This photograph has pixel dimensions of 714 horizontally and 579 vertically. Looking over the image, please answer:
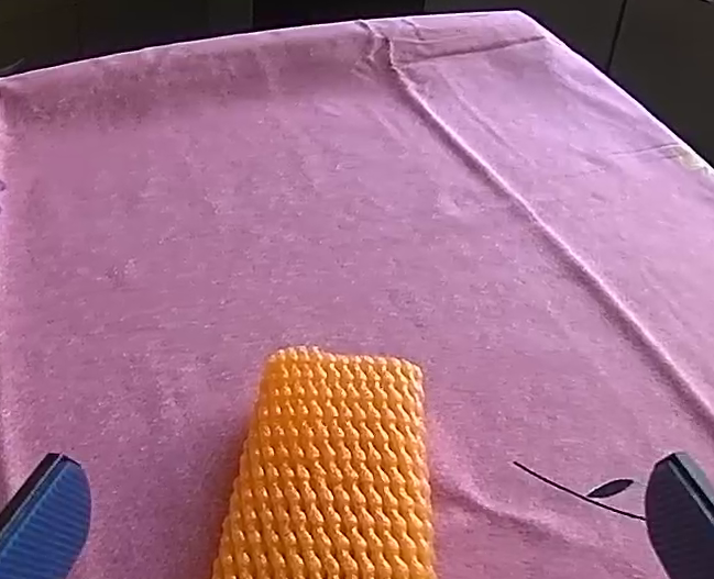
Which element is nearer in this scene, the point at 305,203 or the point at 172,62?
the point at 305,203

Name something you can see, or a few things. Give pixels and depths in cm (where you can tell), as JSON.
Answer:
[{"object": "pink-clothed bench", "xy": [261, 169], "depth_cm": 36.6}, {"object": "orange foam fruit net", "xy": [327, 565]}]

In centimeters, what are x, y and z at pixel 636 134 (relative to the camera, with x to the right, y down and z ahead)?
(19.1, -10.6, 42.8)

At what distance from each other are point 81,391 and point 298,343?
9.1 centimetres

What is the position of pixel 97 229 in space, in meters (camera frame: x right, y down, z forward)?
(-0.130, -0.030, 0.322)

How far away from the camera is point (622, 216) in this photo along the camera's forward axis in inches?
14.15

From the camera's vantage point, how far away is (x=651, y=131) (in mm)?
433

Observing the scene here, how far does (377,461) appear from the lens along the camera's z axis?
0.209m

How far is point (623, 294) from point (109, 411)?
0.238 metres

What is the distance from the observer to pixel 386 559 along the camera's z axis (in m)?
0.185

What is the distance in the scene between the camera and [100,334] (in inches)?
10.75

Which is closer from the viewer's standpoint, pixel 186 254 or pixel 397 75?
pixel 186 254

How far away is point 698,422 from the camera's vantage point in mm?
258

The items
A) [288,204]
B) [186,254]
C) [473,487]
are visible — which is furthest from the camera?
[288,204]

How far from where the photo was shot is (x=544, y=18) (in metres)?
0.990

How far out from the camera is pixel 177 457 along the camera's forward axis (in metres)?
0.234

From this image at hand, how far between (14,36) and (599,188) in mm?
1658

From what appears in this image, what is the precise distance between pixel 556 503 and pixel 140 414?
0.519 ft
